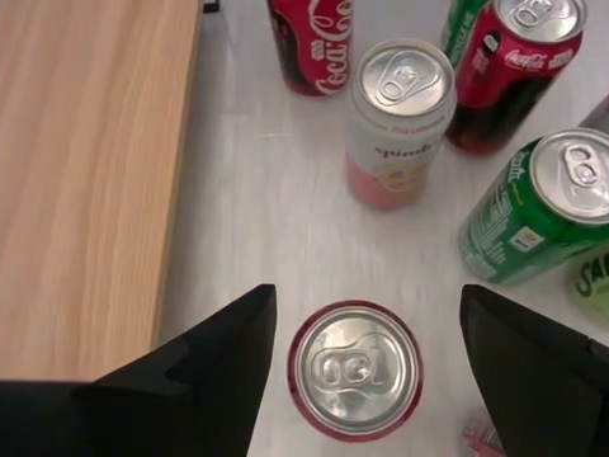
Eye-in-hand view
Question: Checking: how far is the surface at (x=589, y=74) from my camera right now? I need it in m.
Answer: 0.37 m

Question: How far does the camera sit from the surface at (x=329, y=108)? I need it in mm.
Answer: 374 mm

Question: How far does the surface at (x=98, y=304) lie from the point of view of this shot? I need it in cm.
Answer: 28 cm

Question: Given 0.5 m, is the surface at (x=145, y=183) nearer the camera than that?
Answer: yes

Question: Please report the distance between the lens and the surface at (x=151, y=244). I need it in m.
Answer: 0.29 m

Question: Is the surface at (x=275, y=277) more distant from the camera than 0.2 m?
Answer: yes

